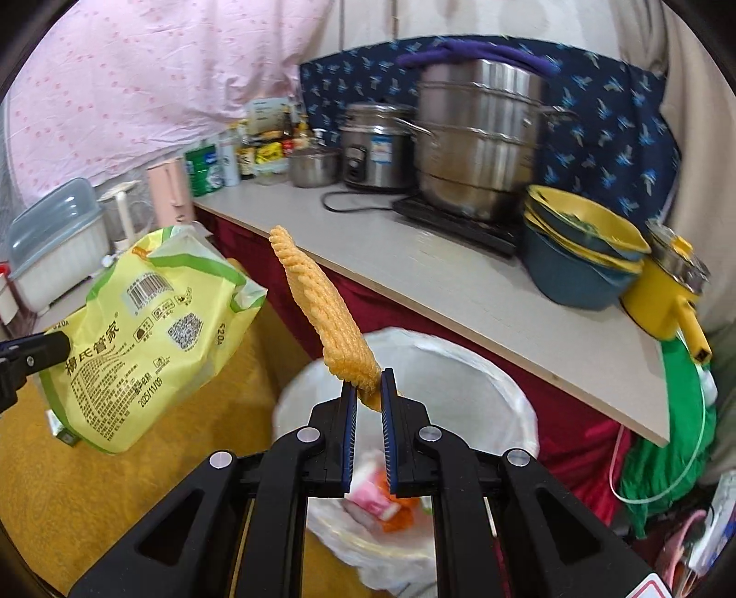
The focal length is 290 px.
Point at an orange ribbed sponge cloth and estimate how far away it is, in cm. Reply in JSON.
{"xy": [322, 303], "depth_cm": 12.1}
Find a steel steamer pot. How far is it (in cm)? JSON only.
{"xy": [478, 143], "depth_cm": 39.8}
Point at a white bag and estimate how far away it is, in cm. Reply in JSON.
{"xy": [461, 368], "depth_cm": 32.5}
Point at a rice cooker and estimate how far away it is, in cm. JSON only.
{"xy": [373, 146], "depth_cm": 65.2}
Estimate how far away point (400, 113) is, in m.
0.61
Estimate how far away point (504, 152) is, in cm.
39.6
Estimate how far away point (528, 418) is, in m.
0.25
